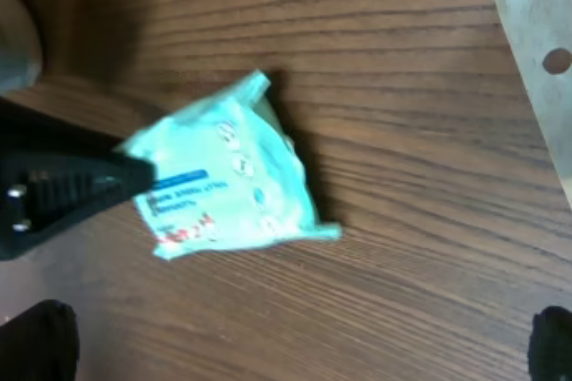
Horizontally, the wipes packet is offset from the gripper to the left.
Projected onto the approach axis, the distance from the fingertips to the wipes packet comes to 6 inches.
